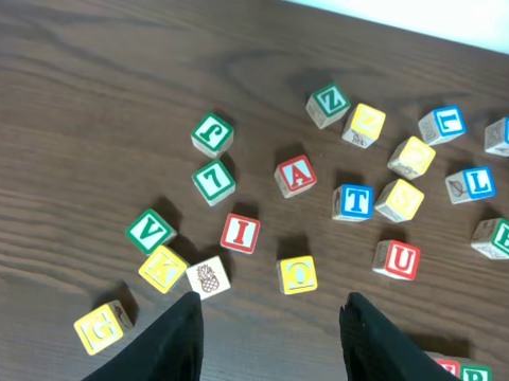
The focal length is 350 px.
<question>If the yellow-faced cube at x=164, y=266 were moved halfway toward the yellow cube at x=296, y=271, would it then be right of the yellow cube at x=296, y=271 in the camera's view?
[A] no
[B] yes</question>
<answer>A</answer>
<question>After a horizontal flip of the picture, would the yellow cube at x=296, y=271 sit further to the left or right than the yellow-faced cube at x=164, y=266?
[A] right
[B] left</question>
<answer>B</answer>
